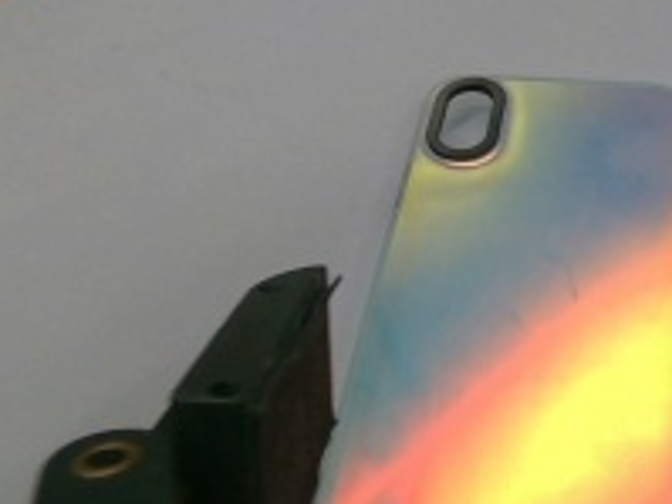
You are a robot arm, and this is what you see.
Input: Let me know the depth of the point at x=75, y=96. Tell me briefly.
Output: 25.1 cm.
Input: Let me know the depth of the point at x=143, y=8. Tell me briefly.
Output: 27.6 cm.
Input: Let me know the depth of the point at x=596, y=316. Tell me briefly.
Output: 16.7 cm.
